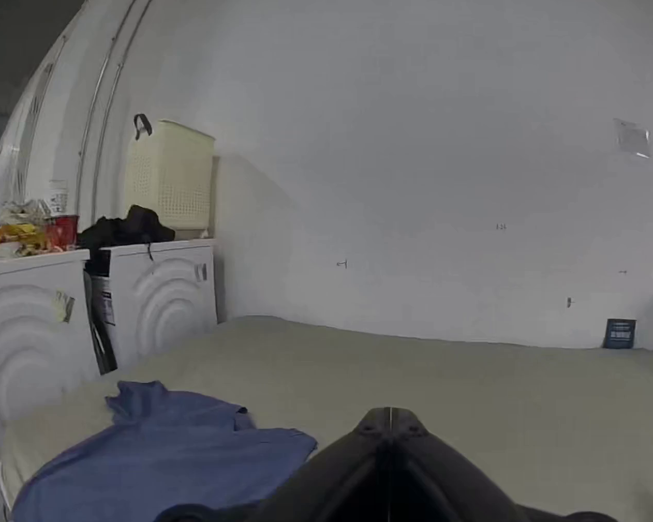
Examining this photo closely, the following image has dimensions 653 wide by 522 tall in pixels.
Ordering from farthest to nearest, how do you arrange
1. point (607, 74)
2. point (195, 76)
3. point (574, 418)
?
point (195, 76)
point (607, 74)
point (574, 418)

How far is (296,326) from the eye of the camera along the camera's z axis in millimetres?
1206

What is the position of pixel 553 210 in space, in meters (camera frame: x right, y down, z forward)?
(0.882, -0.228, 0.911)

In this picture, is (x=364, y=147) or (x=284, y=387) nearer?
(x=284, y=387)

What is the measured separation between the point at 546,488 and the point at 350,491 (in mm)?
488

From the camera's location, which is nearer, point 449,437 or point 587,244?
point 449,437

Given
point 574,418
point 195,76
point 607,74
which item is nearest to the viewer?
point 574,418

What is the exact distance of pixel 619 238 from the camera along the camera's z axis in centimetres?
79.6

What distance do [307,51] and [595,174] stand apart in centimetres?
144.6

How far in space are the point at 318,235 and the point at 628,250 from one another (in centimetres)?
137.6

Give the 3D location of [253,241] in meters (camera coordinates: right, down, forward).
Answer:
(-0.349, -0.096, 1.391)

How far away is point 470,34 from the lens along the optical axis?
3.196 feet

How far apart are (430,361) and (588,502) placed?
2.056ft

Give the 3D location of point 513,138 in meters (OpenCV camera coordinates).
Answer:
(0.719, -0.522, 0.954)

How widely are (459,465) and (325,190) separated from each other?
1.237m

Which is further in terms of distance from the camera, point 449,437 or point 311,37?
point 311,37

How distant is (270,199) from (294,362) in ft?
2.592

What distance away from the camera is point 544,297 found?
36.97 inches

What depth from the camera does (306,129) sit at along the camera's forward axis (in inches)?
49.63

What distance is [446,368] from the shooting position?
0.771 meters

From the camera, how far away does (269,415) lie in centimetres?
55.5

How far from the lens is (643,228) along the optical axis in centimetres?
73.8

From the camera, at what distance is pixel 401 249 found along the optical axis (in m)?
1.143
